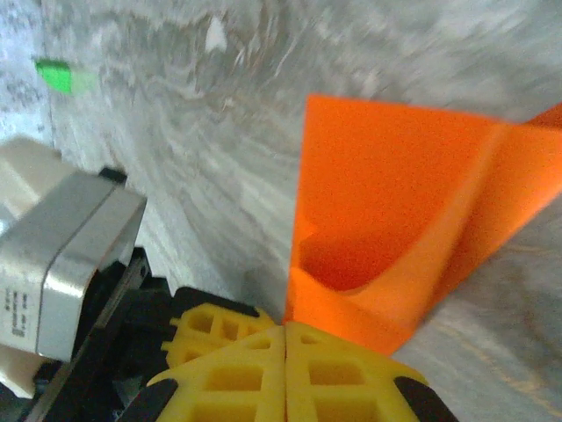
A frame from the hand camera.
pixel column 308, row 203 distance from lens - 5.3 in
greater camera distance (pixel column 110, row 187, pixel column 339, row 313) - pixel column 339, row 313
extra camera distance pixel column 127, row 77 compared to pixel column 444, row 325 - 7.0 in
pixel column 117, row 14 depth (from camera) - 11.3 in
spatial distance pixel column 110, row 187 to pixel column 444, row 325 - 4.4 in
